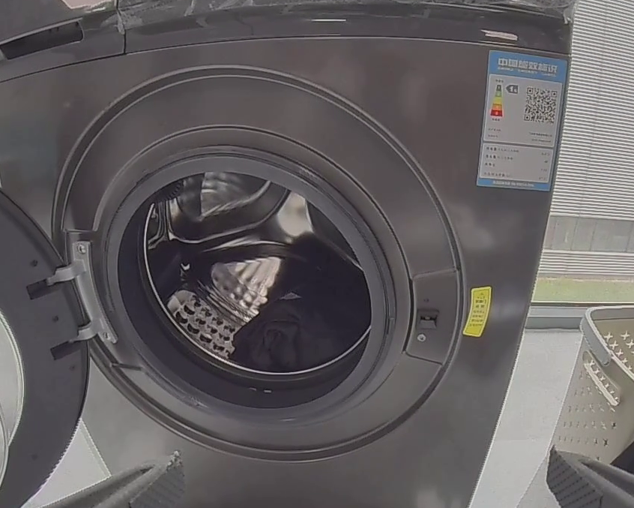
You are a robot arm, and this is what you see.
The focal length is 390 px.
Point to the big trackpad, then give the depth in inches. no big trackpad in view
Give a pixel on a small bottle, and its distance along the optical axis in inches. no small bottle in this image
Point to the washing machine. (313, 79)
